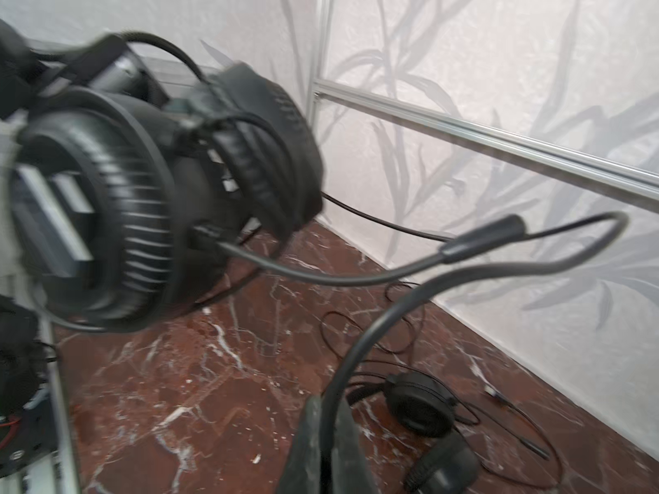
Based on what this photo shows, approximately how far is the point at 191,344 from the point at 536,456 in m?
0.62

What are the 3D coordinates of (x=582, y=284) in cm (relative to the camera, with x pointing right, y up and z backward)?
(48.0, -6.7, -54.3)

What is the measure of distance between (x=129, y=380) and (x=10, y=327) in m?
0.17

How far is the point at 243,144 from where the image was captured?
0.13 m

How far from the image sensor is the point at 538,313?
1.987ft

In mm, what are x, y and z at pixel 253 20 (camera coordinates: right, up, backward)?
(-187, 513, -673)

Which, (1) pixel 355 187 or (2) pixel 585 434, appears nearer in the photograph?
(2) pixel 585 434

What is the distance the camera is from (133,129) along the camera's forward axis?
0.10 m

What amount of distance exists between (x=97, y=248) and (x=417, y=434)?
1.672 feet

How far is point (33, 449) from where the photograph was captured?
347mm

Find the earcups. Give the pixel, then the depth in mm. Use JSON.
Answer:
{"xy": [99, 214], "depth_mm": 103}

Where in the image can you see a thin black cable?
(377, 342)

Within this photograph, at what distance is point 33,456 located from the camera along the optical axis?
341mm

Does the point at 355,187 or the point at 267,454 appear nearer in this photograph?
the point at 267,454

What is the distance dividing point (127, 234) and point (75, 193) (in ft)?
0.08

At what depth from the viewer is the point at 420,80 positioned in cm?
65.2

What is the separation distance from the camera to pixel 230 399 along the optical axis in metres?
0.45

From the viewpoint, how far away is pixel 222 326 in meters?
0.56

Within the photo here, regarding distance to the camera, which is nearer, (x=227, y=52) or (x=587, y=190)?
(x=587, y=190)
